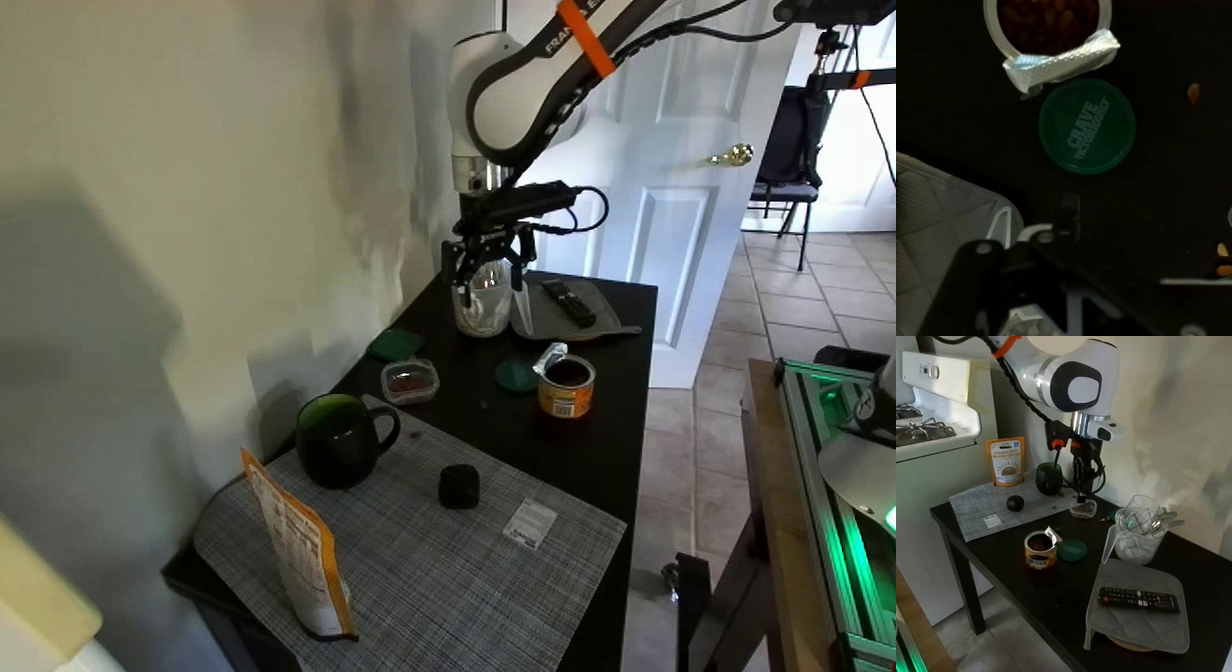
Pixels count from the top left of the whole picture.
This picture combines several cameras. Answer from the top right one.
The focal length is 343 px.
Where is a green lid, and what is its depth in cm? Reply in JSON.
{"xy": [1088, 125], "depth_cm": 31.0}
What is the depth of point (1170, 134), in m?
0.317
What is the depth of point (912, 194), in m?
0.311
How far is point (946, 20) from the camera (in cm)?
29.0
